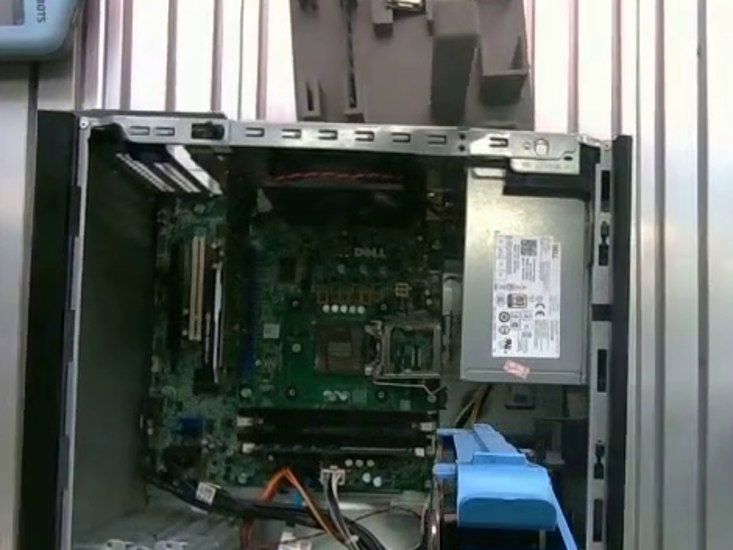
nearest to cam (the motherboard at [309, 329]|the power supply box at [524, 290]): the power supply box
the power supply box at [524, 290] measured width: 7.9 centimeters
the power supply box at [524, 290] real-world length: 11.8 centimeters
estimated 3D distance, the motherboard at [309, 329] to the power supply box at [524, 290]: 21.3 centimeters
